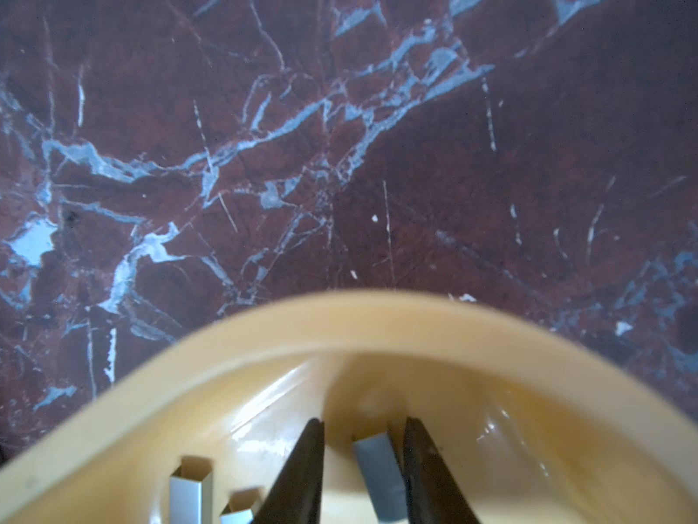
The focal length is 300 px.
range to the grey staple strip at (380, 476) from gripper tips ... 0.7 in
